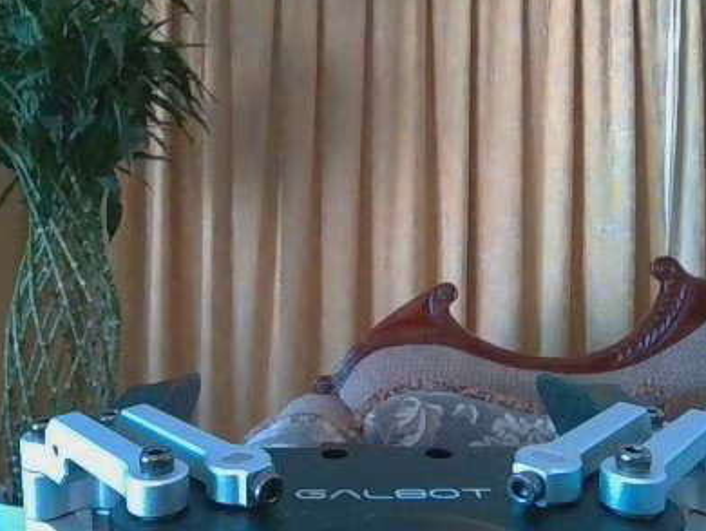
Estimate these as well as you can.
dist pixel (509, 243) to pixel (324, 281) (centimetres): 64
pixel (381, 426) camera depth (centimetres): 163
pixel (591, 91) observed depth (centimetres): 232
